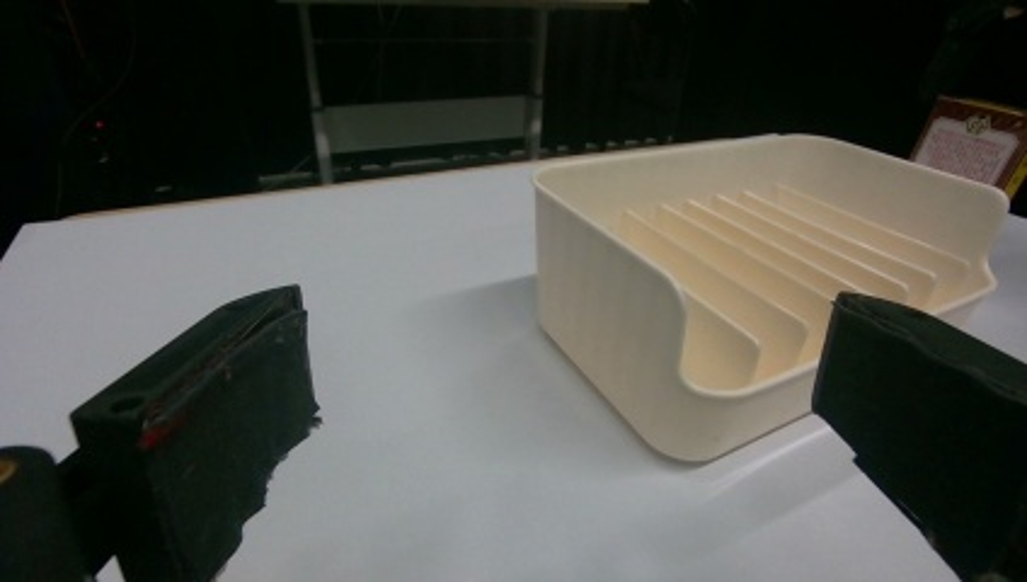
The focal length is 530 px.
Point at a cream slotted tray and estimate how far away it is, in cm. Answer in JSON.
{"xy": [708, 238], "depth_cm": 28.0}
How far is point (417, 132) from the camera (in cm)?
174.3
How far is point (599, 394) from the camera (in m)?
0.262
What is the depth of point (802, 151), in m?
0.354
